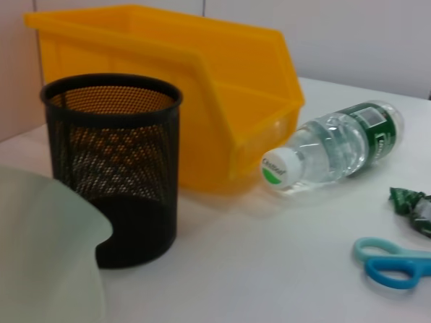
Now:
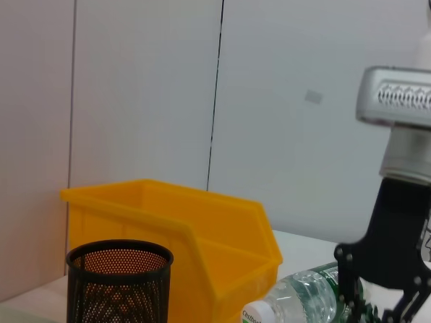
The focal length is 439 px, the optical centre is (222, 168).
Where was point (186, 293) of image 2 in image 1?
[198, 140]
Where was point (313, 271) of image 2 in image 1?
[341, 113]
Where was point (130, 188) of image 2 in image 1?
[114, 16]
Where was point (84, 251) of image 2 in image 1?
[64, 88]
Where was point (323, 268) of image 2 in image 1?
[352, 110]
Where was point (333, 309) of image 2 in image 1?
[364, 154]
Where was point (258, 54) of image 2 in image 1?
out of view
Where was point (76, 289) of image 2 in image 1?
[59, 134]
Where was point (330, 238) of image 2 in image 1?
[342, 81]
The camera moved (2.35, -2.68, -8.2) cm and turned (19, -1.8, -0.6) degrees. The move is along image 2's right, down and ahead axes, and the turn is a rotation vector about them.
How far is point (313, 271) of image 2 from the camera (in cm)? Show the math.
Match in image 1: (341, 113)
Lens distortion: small
Corrected for the turn = (341, 113) rotated by (-19, 1.8, 0.6) degrees = (358, 262)
Disparity in x = 358 - 313 = 45 px
Pixels from centre = 358 - 222 = 136 px
Depth = (focal length * move right - pixels from centre * move ahead) / disparity = (439 * 2.35 - 136 * (-8.2)) / 45 = (1031.65 - (-1115.2)) / 45 = 2146.85 / 45 = 47.7 cm
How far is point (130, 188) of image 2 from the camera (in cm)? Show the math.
Match in image 1: (114, 16)
Lens distortion: small
Corrected for the turn = (114, 16) rotated by (-19, 1.8, 0.6) degrees = (135, 167)
Disparity in y = 167 - 188 = -21 px
Pixels from centre = 167 - 168 = -1 px
Depth = (focal length * move down - pixels from centre * move ahead) / disparity = (439 * (-2.68) - (-1) * (-8.2)) / (-21) = (-1176.52 - 8.2) / (-21) = -1184.72 / (-21) = 56.4 cm
